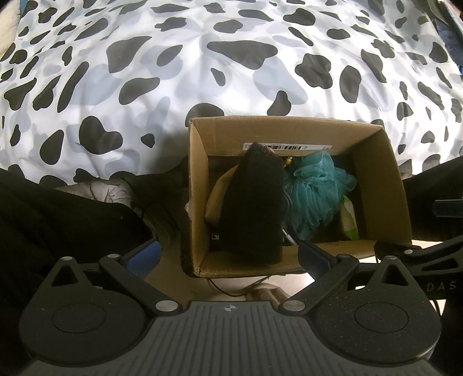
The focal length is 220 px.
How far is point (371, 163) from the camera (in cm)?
26.2
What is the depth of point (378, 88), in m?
0.28
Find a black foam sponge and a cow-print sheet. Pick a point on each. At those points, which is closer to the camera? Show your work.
Black foam sponge: pixel (253, 206), depth ≈ 20.4 cm
Cow-print sheet: pixel (103, 84), depth ≈ 24.3 cm
Compare the depths: 20.4 < 24.3
Answer: black foam sponge
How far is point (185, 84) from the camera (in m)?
0.25
